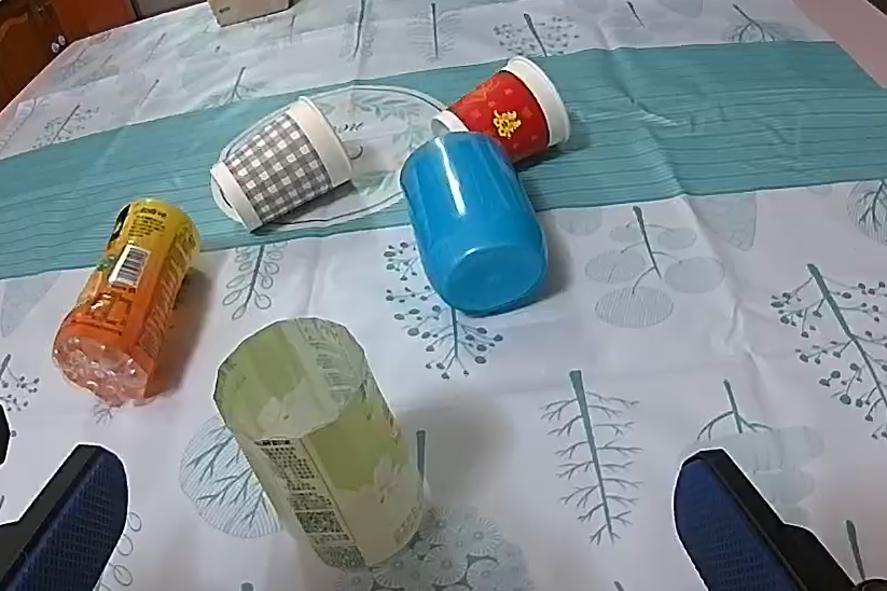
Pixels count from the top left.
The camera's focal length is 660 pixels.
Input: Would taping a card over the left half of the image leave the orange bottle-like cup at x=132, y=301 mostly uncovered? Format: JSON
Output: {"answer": "no"}
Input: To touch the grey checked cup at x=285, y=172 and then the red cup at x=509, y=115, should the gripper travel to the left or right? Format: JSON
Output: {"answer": "right"}
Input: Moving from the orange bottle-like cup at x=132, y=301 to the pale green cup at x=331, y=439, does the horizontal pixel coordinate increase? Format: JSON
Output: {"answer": "yes"}
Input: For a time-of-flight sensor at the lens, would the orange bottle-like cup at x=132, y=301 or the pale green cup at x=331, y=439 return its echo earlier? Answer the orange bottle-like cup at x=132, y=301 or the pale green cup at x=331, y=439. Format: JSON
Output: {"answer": "the pale green cup"}
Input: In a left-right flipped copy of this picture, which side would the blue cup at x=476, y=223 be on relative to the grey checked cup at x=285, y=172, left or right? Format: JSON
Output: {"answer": "left"}
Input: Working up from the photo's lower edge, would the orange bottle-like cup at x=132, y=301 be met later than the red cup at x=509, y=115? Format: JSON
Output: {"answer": "no"}
